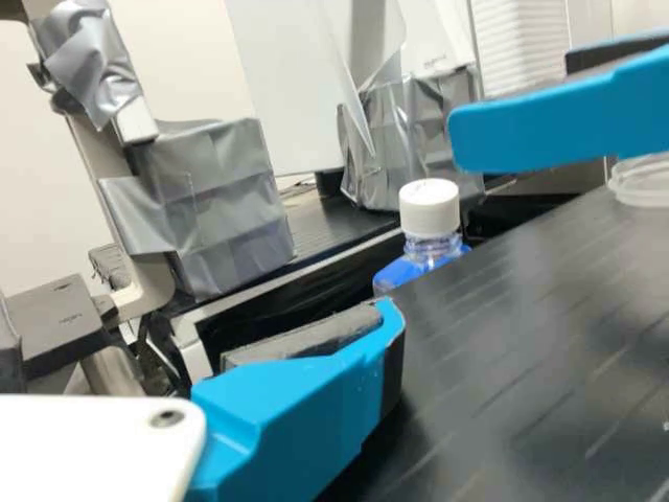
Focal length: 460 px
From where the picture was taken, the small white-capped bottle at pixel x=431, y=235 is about 312 millimeters away.
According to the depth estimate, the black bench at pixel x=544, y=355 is 167 millimeters from the camera.
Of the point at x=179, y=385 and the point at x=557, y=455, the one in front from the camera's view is the point at x=557, y=455.
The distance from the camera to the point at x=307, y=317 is 381 millimeters.
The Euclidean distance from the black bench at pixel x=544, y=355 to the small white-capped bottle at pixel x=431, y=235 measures 153 millimeters.
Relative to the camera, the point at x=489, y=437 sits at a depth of 134 millimeters.
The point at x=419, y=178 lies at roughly 398 millimeters from the camera.
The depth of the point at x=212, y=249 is 314 millimeters.
